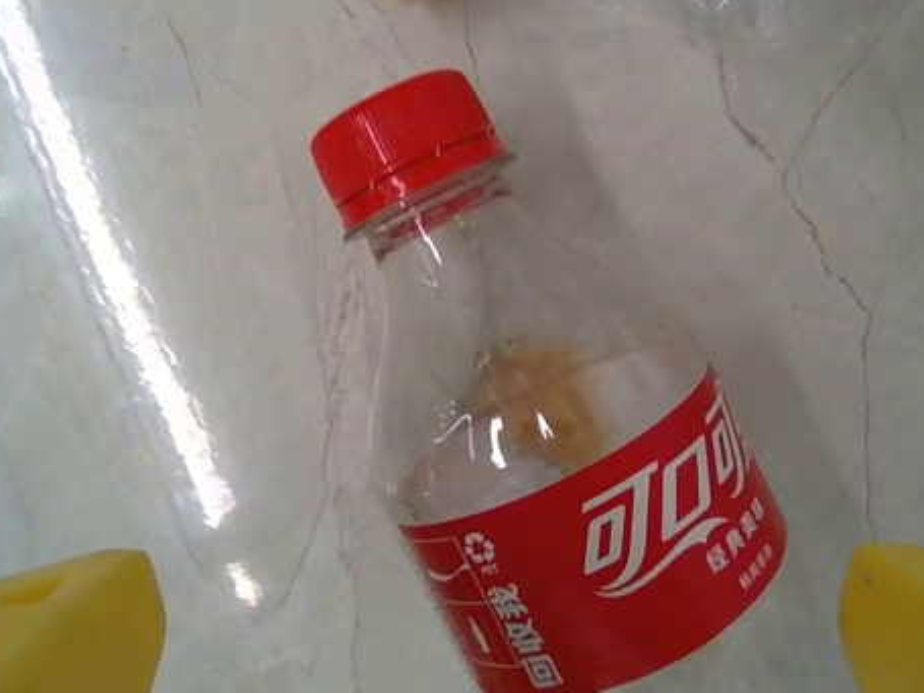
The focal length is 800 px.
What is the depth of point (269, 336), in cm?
16.8
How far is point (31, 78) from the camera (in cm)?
16.2
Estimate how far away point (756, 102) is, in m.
0.17
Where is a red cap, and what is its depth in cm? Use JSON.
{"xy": [421, 133], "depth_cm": 12.4}
